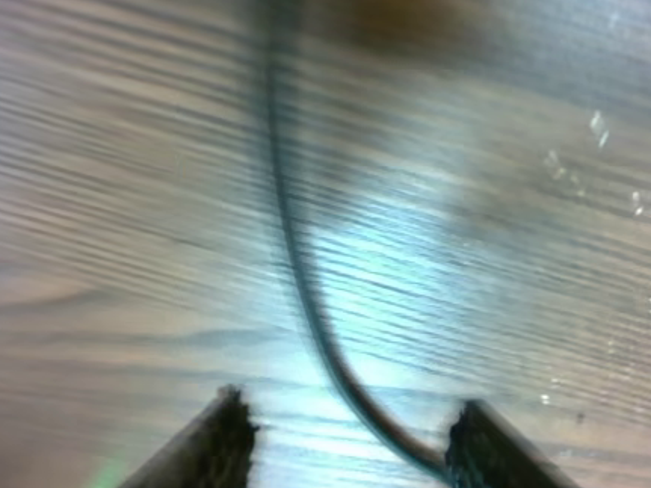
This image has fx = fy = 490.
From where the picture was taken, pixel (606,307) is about 11.6 cm away.
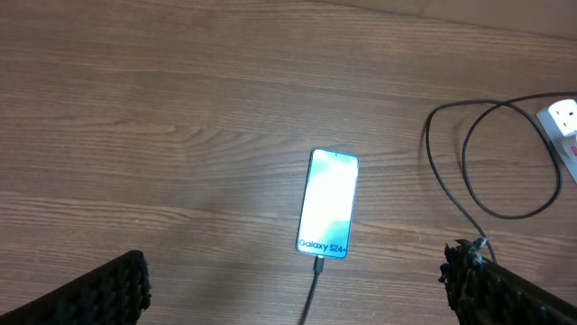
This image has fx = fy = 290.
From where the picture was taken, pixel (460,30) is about 53.7 cm away.
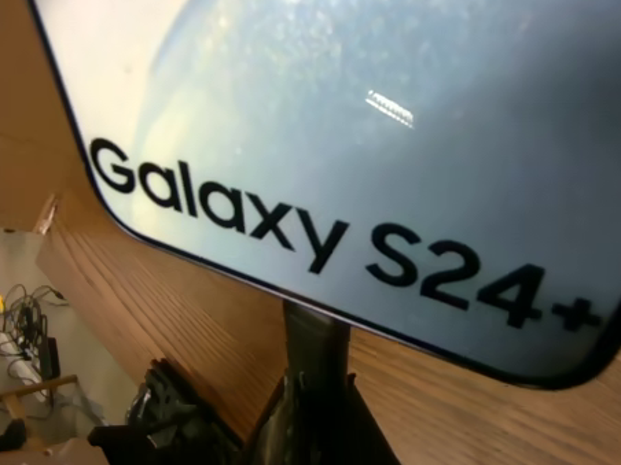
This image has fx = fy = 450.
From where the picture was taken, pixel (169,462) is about 39.8 cm away.
